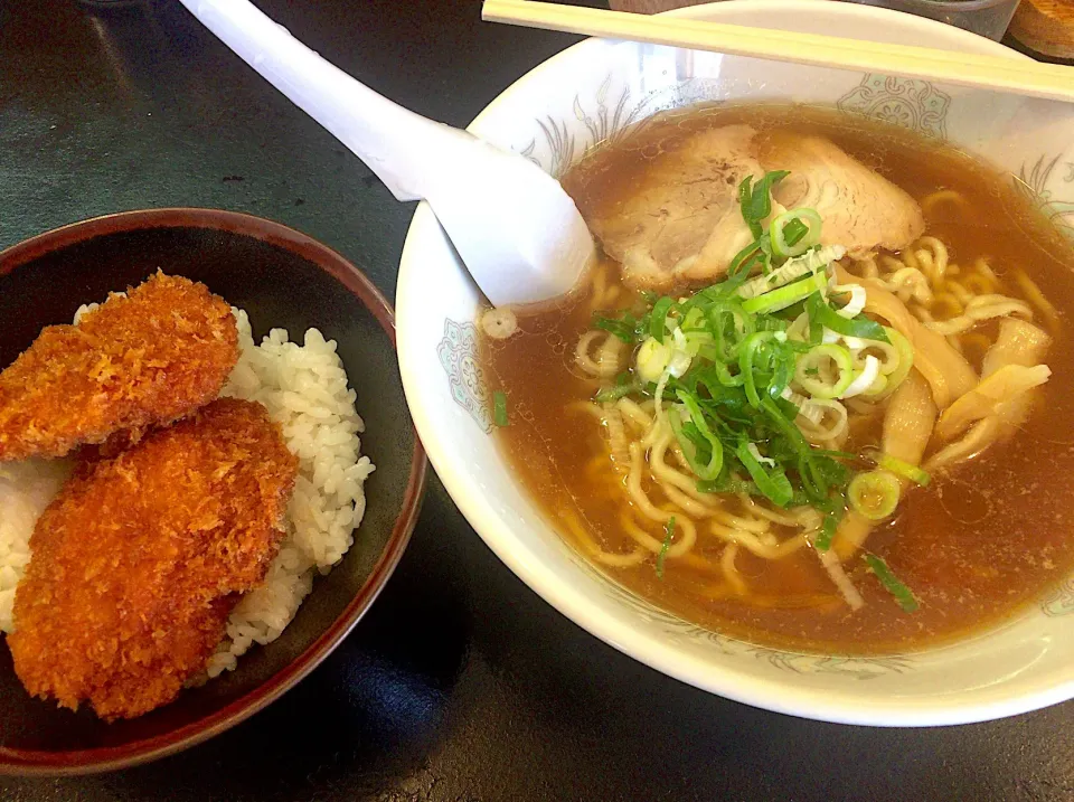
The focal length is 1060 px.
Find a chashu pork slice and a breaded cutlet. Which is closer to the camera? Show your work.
Chashu pork slice: pixel (709, 213), depth ≈ 32.0 cm
Breaded cutlet: pixel (151, 559), depth ≈ 26.9 cm
Depths: 26.9 < 32.0
Closer: breaded cutlet
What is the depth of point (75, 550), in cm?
27.3
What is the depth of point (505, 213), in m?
0.28
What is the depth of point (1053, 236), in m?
0.31
